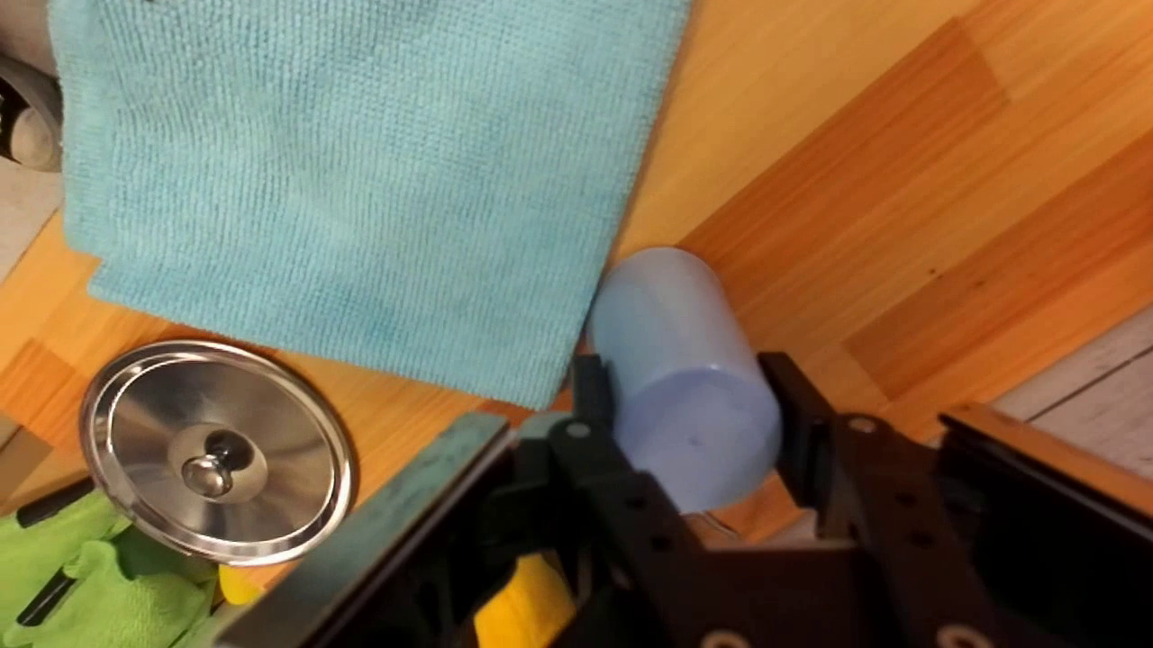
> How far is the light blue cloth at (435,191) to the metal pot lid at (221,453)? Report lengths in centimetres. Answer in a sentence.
Going straight from the light blue cloth at (435,191) to the metal pot lid at (221,453) covers 13.3 cm.
